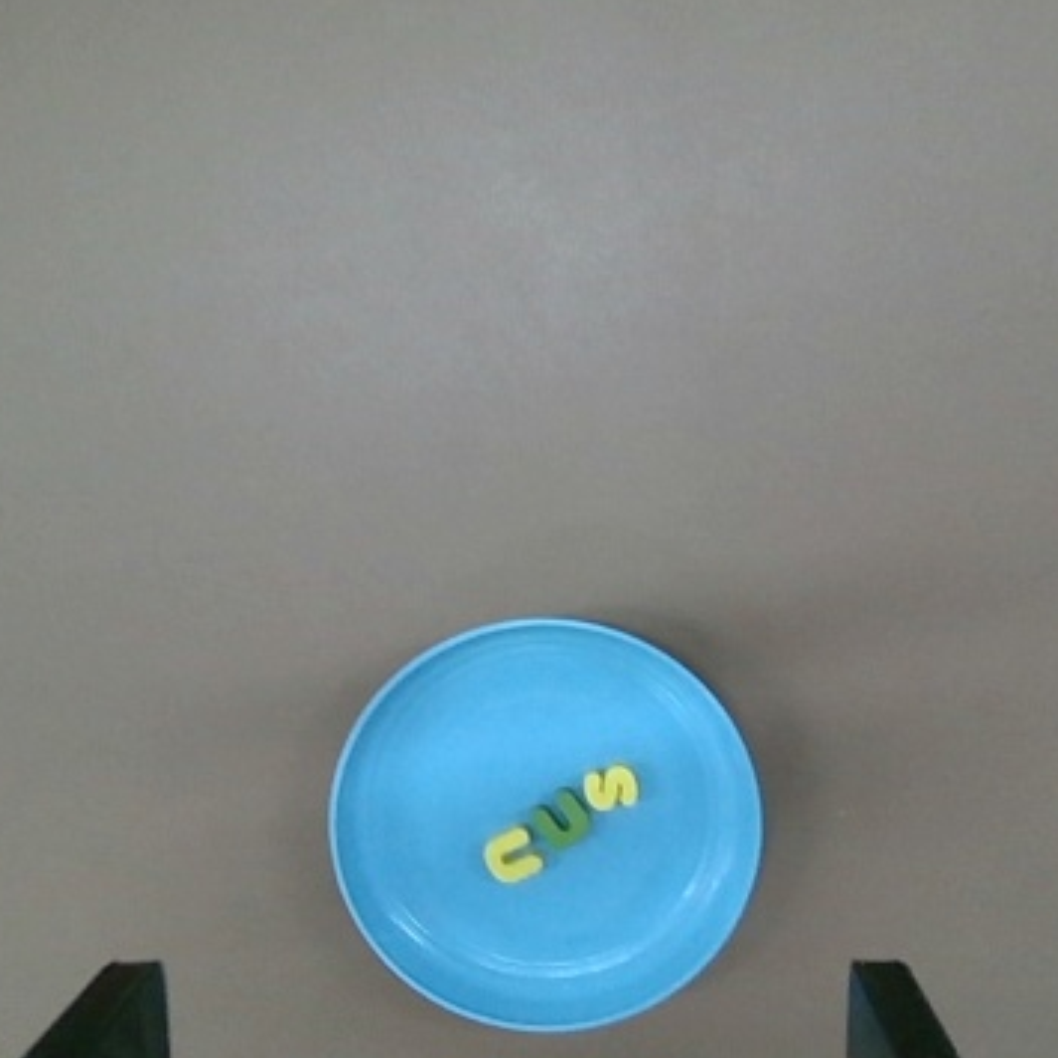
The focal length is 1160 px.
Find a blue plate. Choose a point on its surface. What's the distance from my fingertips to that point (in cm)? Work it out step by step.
Where the fingertips would meet: pixel (511, 986), depth ~ 16.4 cm
Blue plate: pixel (505, 722), depth ~ 54.2 cm
Forward = object depth - fingertip depth = 54.2 - 16.4 = 37.8 cm
Right of the fingertips ~ -2.7 cm
Down from the fingertips ~ 1.9 cm
Total distance = sqrt(forward**2 + right**2 + down**2) = sqrt(37.8**2 + (-2.7)**2 + 1.9**2) = 37.9 cm
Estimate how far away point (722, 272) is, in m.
0.518
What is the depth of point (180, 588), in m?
0.538
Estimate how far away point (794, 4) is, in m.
0.503
